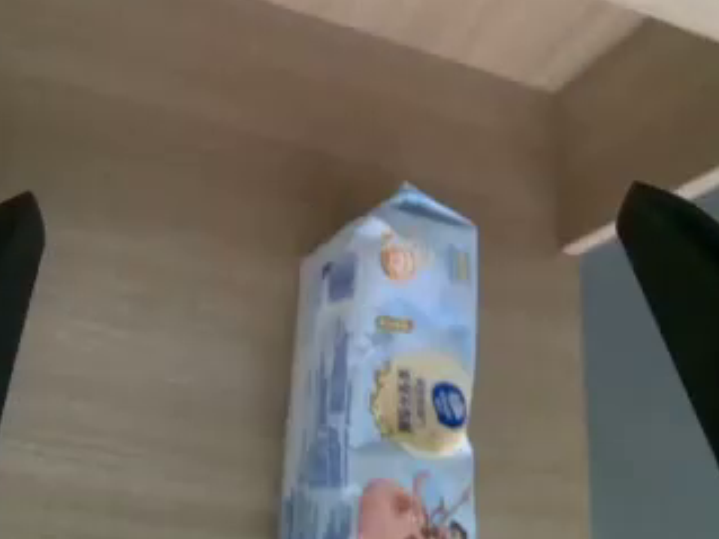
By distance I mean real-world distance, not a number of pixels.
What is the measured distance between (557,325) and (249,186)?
10.01 inches

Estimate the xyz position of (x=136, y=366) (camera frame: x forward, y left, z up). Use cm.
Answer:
(42.1, 13.1, -5.7)

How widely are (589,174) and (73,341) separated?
403 millimetres

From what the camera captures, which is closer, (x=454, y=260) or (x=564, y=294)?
(x=454, y=260)

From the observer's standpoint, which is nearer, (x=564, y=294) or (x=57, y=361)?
(x=57, y=361)

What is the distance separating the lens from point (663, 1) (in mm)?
318

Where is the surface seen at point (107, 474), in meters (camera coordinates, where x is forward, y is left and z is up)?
(0.397, 0.141, -0.114)

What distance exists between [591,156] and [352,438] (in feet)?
1.101

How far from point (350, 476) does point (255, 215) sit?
197mm

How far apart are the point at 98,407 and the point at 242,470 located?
9.3cm

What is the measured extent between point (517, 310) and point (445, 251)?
0.155m

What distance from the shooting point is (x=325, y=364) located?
1.316ft

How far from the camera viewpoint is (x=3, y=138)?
16.70 inches

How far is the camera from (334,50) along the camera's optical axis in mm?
554

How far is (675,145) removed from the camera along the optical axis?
0.513m

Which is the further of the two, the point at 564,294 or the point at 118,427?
the point at 564,294

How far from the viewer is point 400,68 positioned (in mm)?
577

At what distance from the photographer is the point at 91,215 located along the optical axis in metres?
0.435

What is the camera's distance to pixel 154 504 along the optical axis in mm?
405

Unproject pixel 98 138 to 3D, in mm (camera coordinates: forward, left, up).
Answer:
(451, 167, 84)

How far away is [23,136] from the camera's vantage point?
0.430 m
